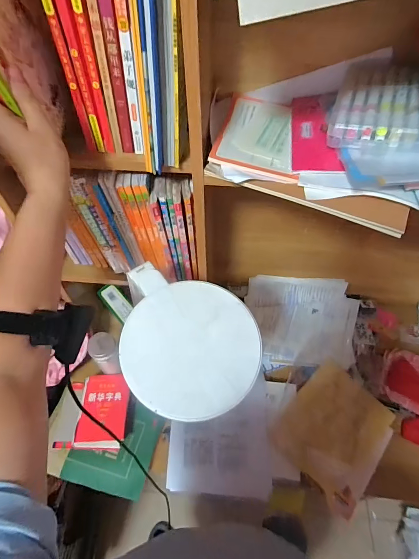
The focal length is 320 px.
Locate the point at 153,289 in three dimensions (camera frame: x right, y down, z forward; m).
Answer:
(-0.074, 0.014, 0.423)

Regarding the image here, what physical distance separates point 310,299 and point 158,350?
1.932 ft

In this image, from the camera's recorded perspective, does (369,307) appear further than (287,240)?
Yes

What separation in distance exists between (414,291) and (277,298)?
400 millimetres

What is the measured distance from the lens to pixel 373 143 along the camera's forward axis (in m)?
0.386

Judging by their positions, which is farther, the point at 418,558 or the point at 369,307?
the point at 418,558

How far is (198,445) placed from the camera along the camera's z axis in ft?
2.186

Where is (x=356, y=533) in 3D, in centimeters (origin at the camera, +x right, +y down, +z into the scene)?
(53.6, 92.7, 116.3)

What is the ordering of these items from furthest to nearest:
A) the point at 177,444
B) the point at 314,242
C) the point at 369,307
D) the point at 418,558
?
the point at 418,558, the point at 369,307, the point at 314,242, the point at 177,444

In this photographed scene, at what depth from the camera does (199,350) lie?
1.285 ft

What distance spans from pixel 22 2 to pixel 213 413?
1.593 feet

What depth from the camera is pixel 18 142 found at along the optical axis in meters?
0.324

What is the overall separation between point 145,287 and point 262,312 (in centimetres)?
50.8

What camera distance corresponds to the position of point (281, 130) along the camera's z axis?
0.460 m

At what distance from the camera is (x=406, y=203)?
0.370 metres

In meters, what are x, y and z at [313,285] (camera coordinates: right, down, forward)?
(0.278, 0.017, 0.854)

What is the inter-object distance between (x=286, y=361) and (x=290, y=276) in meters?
0.223

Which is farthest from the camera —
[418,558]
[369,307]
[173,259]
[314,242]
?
[418,558]

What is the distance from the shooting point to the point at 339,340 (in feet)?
2.695

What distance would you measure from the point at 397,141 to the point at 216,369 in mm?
345

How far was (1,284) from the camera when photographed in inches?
12.29

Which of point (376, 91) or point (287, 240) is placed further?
point (287, 240)

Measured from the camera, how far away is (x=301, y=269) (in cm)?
84.3
